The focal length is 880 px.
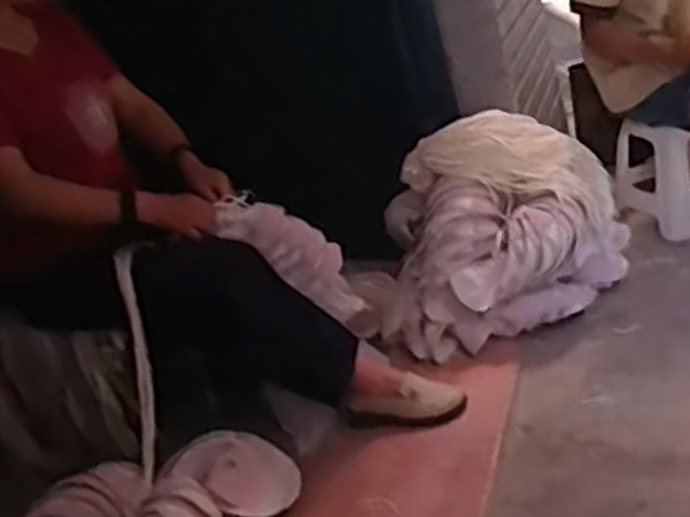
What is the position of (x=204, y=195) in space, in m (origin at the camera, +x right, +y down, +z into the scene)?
(-0.253, -0.120, 1.697)

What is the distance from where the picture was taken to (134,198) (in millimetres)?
1607

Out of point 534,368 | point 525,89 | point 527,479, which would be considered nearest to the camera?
point 527,479

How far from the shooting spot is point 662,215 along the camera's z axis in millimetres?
2151

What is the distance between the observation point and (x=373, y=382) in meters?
1.66

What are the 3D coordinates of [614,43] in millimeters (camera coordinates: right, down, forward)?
(670, -538, 2094)

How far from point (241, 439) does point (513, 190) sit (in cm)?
80.7

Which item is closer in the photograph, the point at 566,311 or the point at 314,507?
the point at 314,507

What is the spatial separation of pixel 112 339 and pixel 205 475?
0.38m

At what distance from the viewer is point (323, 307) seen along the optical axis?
184.7 centimetres

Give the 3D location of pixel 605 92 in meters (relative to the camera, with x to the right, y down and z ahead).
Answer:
(0.667, -0.428, 2.158)

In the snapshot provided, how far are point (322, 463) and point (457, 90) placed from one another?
1.01 metres

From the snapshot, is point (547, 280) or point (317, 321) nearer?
point (547, 280)

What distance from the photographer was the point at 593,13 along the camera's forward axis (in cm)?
207.0

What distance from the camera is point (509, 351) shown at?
72.13 inches

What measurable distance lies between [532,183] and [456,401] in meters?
0.53

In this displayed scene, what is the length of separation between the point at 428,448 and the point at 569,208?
24.52 inches

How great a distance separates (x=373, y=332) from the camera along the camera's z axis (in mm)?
2031

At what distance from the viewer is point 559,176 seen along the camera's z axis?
1.85 meters

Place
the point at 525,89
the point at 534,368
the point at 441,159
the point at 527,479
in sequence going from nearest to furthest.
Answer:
the point at 527,479 < the point at 534,368 < the point at 441,159 < the point at 525,89

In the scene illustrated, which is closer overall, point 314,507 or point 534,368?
point 314,507

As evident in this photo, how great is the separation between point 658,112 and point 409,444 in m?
1.09

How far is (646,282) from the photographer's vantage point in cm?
201.6
